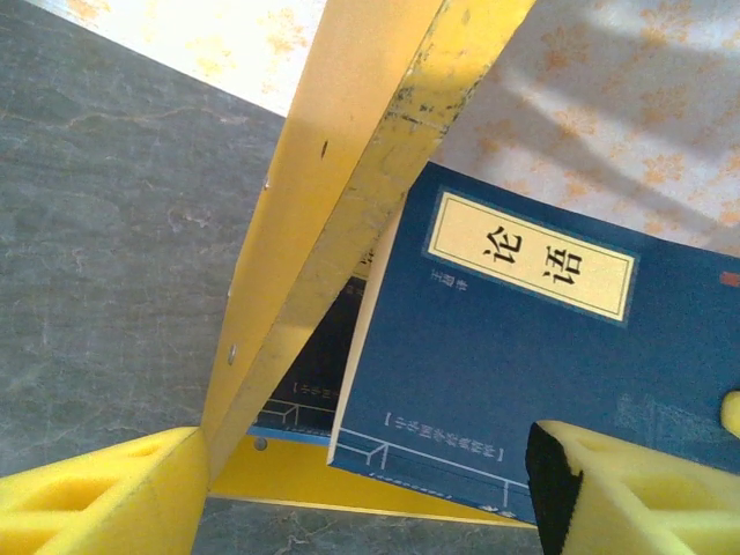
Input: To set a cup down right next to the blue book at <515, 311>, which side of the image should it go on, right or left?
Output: Right
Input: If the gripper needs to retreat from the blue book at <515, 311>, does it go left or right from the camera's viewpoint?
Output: Left
